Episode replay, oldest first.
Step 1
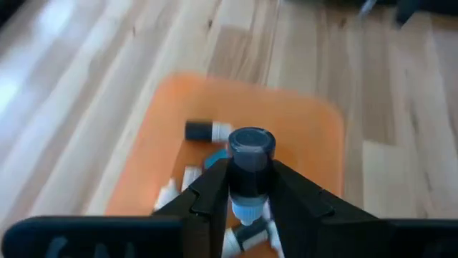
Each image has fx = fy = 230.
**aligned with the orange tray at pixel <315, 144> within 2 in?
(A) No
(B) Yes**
A

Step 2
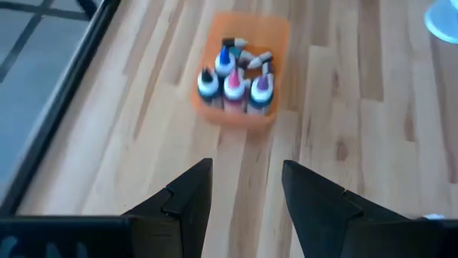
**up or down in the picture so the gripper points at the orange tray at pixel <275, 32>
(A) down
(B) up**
B

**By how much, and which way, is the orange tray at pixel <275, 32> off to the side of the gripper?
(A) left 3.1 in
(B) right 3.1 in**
B

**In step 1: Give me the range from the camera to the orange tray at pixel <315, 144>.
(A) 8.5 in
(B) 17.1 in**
A

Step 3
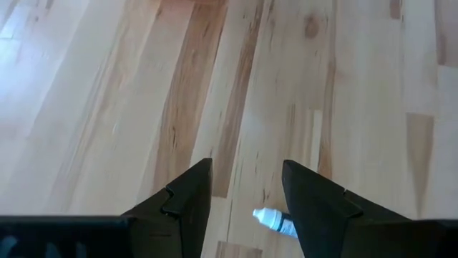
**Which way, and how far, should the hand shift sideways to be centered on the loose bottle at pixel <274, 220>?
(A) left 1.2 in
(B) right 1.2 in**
B

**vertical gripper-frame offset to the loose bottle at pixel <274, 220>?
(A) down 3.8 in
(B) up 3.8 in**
A

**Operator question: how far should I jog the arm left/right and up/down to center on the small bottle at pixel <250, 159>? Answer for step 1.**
left 0.1 in and up 0.6 in

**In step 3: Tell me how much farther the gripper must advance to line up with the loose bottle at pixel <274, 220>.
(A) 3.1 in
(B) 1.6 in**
A

